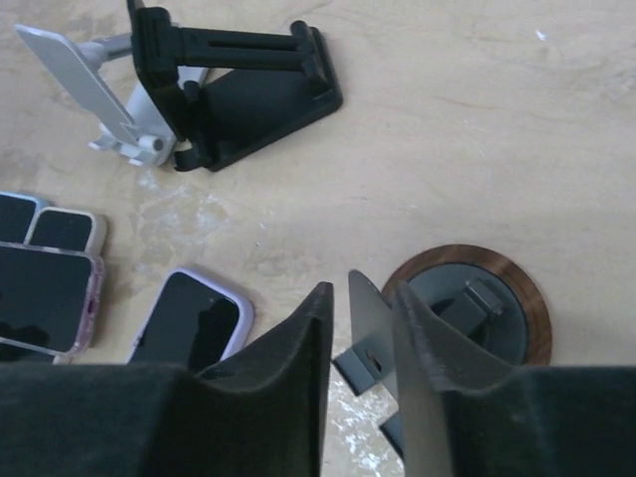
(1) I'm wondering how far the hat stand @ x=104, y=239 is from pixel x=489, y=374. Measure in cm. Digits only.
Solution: no hat stand in this image
(2) Which object, pixel x=618, y=203 or the white stand, has more distance to the camera?
Solution: white stand
(3) Ranking the grey phone stand @ x=479, y=307 and pixel x=49, y=358 by distance from the camera, which comes out farther?
Solution: pixel x=49, y=358
